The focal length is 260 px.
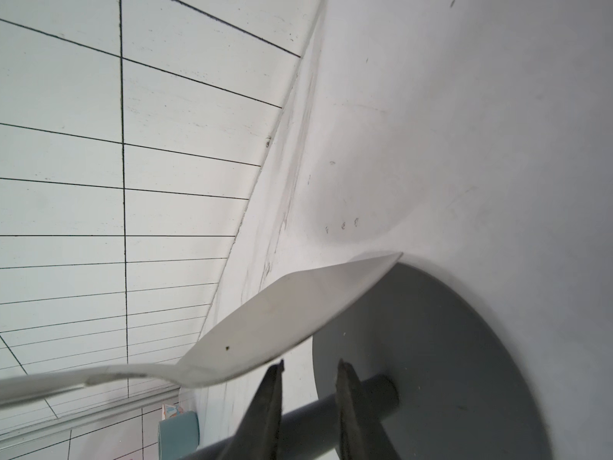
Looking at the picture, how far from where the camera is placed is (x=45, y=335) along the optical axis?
1.402ft

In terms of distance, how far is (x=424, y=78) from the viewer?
0.417 ft

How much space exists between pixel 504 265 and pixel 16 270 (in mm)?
488

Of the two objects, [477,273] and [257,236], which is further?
[257,236]

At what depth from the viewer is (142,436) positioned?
771 millimetres

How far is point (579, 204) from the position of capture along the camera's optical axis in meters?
0.083

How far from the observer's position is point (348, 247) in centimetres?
17.6

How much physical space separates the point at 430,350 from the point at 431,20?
148mm

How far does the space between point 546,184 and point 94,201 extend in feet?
1.245

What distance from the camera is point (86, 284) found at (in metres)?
0.380

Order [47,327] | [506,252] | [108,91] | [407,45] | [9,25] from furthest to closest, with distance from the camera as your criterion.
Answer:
[47,327] → [108,91] → [9,25] → [407,45] → [506,252]

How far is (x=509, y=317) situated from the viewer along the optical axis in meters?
0.098

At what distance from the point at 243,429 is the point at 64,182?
31.9 centimetres

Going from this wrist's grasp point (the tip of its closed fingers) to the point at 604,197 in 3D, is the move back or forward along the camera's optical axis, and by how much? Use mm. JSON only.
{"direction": "back", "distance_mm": 17}

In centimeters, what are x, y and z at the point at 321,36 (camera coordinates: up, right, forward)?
(14.0, 1.1, 20.0)

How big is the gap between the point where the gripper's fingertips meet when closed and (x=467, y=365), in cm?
6.7

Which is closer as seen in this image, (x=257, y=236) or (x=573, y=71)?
(x=573, y=71)

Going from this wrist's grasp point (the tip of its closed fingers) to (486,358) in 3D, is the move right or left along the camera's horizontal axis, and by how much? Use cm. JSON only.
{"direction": "right", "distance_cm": 7.0}

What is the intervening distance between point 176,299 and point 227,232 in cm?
19.1

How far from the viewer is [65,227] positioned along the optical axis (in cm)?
30.1

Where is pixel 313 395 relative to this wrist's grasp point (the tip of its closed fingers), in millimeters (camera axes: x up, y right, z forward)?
(-76, 4, 116)

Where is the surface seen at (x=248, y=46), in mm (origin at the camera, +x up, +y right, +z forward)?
(156, -53, 235)

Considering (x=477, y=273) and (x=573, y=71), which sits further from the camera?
(x=477, y=273)

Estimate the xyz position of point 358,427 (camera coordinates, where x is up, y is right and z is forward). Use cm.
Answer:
(-4.6, 1.3, 6.4)

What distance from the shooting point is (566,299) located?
0.085m

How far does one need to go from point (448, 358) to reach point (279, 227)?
183 millimetres

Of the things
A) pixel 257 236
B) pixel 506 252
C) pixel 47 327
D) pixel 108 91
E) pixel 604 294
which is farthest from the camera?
pixel 47 327
